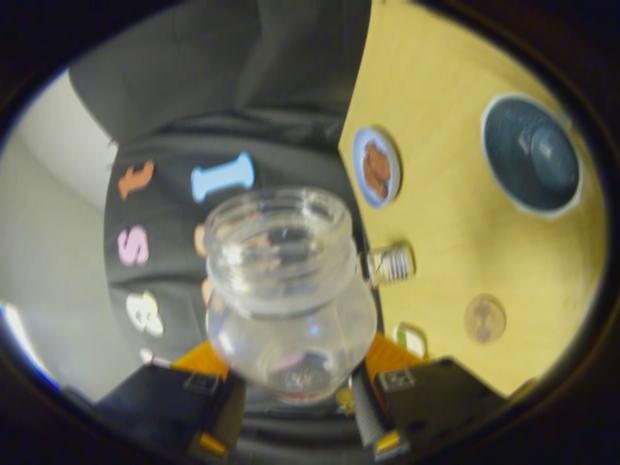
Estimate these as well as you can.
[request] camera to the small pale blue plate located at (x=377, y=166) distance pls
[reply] It's about 42.6 cm away.
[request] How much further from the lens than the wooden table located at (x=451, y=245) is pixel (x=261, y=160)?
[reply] It's 56.1 cm deeper.
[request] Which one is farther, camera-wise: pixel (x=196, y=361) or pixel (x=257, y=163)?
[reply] Pixel (x=257, y=163).
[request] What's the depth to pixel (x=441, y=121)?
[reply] Looks like 22.2 cm.
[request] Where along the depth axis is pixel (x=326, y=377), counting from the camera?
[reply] 7.1 cm or so.
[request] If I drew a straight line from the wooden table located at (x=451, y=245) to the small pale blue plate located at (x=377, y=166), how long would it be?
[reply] Around 25.3 cm.
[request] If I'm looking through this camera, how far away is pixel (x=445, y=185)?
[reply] About 25.9 cm.
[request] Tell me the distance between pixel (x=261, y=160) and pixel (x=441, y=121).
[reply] approx 73.9 cm
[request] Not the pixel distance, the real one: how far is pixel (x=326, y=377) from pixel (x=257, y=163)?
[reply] I'd say 88.2 cm.
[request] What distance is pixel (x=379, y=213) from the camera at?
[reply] 49.4 cm from the camera.
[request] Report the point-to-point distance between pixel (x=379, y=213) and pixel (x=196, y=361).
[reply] Roughly 49.2 cm in a straight line.
